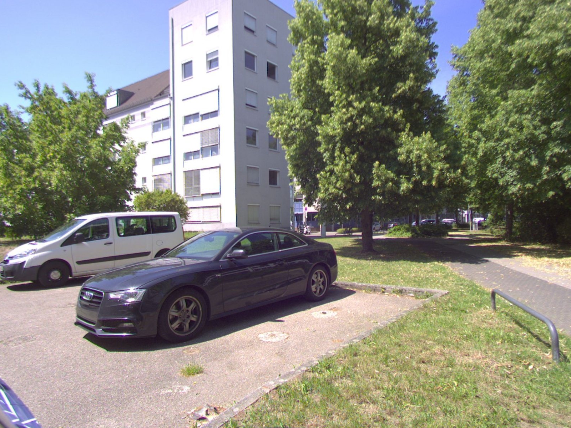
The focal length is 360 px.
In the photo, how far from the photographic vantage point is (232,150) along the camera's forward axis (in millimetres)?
27638

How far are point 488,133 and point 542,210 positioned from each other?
284 inches

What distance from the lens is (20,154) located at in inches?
653

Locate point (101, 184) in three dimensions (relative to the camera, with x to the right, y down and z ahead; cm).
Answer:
(-881, -135, 1693)

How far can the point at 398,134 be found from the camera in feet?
41.8

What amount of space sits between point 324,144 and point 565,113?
25.8ft

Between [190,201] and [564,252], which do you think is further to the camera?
[190,201]

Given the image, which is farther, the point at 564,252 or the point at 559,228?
the point at 559,228

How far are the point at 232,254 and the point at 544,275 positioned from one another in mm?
8135

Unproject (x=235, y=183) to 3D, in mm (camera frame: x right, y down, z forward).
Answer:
(-3874, -2302, 27552)

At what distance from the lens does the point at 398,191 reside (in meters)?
11.9

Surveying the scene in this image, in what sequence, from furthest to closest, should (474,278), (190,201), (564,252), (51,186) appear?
(190,201)
(51,186)
(564,252)
(474,278)

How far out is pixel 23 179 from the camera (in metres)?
14.9

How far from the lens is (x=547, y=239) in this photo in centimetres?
1968

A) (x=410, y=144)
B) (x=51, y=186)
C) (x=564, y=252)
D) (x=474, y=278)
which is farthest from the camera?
(x=51, y=186)

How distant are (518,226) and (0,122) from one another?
33.4m

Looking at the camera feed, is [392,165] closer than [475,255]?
Yes

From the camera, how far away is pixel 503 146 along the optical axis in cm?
1271

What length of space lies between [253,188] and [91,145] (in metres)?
14.0

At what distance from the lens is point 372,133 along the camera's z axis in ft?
40.4

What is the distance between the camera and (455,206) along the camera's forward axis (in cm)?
1285

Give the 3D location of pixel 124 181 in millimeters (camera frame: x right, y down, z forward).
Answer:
(-8069, -1610, 17784)

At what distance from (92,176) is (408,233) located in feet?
72.8
